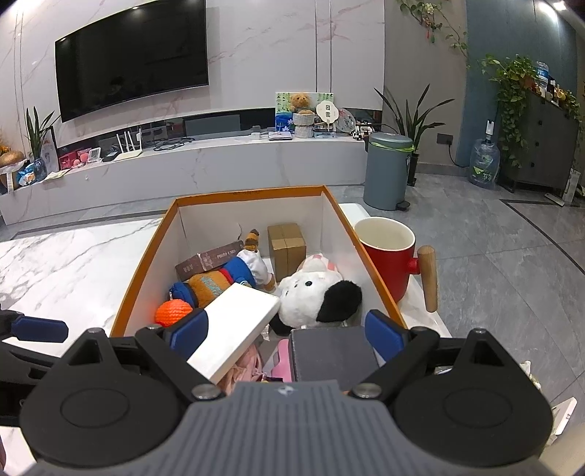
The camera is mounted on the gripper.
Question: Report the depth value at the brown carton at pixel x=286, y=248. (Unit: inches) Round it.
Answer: The depth is 14 inches.

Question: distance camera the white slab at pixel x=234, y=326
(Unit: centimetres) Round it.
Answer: It's roughly 22 centimetres from the lens.

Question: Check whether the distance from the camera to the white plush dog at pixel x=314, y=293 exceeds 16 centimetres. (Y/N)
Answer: Y.

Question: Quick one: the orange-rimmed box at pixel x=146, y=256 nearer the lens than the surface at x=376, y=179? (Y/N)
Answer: Y.

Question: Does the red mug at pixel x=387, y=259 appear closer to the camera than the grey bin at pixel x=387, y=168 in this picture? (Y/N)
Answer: Y.

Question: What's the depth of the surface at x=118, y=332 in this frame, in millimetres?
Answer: Roughly 164 millimetres.

